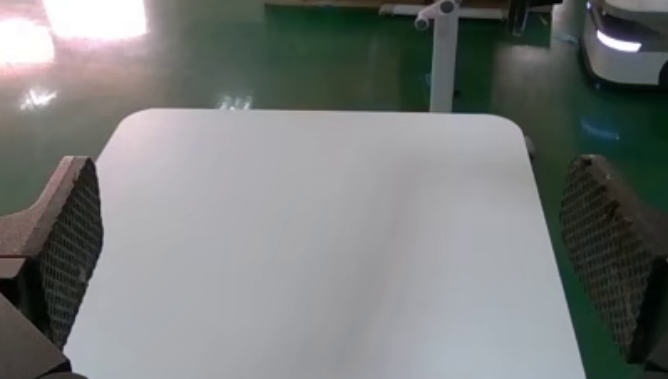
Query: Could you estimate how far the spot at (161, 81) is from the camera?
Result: approximately 2616 millimetres
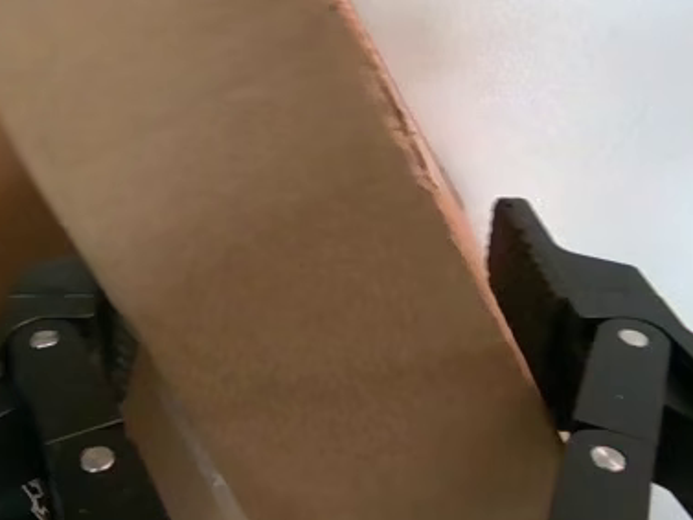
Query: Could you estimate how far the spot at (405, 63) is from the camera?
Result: approximately 344 millimetres
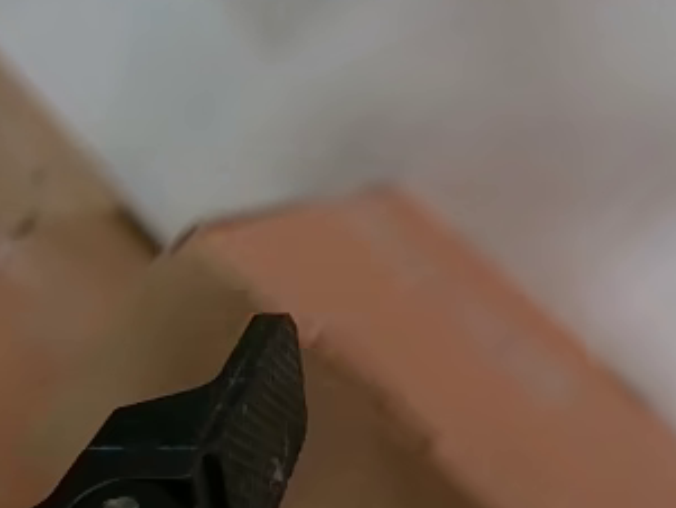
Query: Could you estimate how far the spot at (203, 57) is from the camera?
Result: approximately 420 millimetres
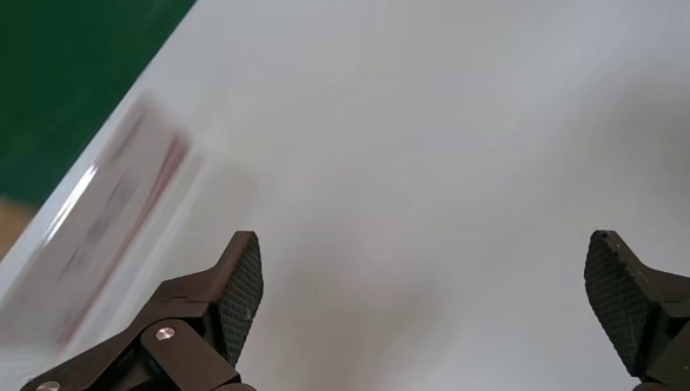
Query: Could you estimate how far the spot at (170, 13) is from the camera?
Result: approximately 928 millimetres
